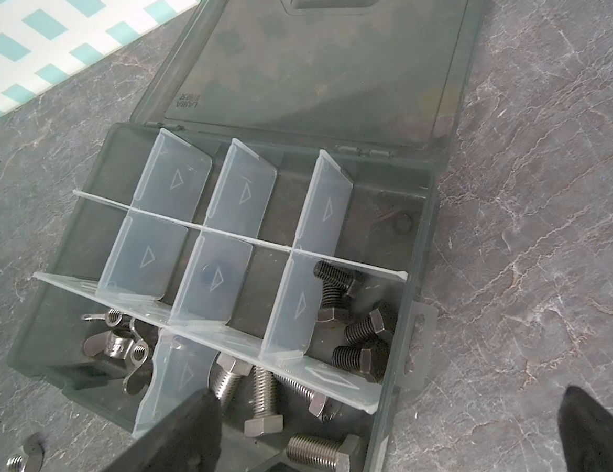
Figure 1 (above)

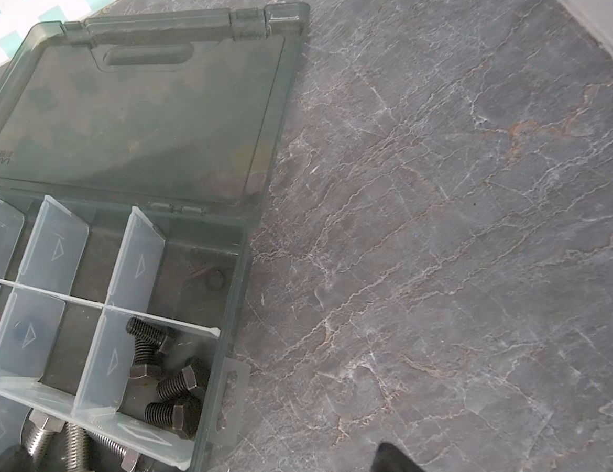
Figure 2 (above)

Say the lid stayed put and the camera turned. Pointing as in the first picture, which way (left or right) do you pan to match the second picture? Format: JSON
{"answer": "right"}
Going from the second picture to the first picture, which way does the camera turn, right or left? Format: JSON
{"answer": "left"}
